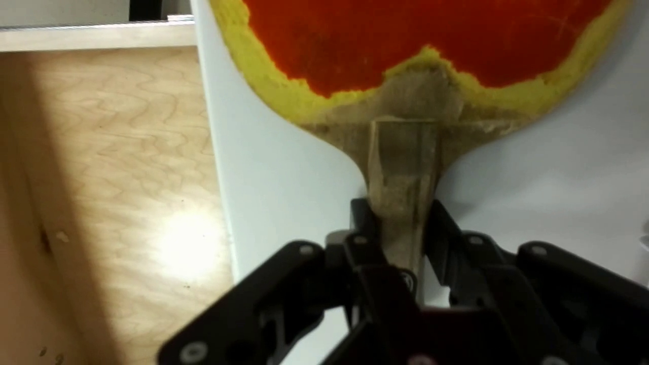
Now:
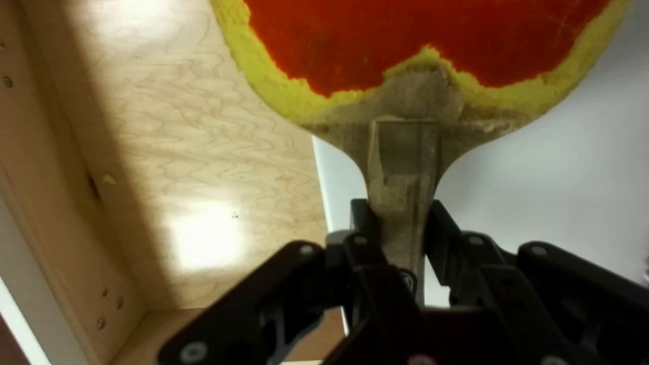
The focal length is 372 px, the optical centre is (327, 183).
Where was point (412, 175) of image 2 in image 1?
moved
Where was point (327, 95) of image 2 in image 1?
moved
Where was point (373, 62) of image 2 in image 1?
moved
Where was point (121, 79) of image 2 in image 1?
[84, 145]
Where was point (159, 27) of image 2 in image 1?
[126, 102]
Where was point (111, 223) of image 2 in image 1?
[61, 277]
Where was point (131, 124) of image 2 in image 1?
[89, 187]
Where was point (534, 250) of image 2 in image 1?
on the gripper
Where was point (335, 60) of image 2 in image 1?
moved
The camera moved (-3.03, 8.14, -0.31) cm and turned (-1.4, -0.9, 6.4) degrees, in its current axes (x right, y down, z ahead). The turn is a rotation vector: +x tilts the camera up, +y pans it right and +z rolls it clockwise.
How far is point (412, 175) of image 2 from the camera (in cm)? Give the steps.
Same point in image 1: it moved, so can't triangulate
Depth ~ 13.7 cm
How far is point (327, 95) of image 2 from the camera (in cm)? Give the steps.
Same point in image 1: it moved, so can't triangulate
Depth ~ 12.9 cm
